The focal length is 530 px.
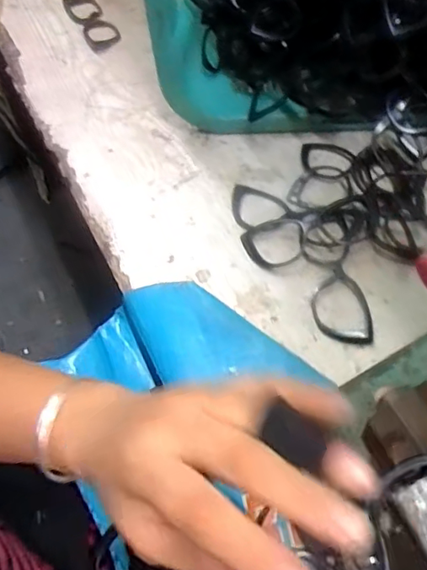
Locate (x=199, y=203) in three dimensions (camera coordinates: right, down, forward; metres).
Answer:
(-0.016, -0.098, 0.620)

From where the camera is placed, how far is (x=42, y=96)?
733mm

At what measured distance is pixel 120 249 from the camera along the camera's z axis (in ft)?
1.95

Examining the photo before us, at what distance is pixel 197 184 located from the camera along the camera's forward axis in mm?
638

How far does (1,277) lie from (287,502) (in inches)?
61.46

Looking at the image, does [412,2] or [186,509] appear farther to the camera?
[412,2]

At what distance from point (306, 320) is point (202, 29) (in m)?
0.40

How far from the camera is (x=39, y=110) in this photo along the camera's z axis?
719 millimetres

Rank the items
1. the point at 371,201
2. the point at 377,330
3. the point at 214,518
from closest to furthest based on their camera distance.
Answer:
1. the point at 214,518
2. the point at 377,330
3. the point at 371,201

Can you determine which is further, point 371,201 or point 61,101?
point 61,101

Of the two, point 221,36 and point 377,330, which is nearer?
point 377,330

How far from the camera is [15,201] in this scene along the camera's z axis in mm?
1639

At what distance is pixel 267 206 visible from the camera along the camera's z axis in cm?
60.0

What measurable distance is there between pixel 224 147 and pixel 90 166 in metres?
0.17

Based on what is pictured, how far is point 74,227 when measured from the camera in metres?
1.54

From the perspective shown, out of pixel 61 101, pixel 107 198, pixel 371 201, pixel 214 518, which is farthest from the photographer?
pixel 61 101

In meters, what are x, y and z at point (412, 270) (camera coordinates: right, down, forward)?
(0.211, -0.018, 0.556)

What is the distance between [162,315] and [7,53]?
53.6cm

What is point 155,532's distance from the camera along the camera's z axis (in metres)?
0.27

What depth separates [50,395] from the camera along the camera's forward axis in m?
0.36

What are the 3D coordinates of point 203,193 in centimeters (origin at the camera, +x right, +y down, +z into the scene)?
(-1.1, -11.2, 62.9)

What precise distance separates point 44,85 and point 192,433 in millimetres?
645

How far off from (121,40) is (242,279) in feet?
1.59
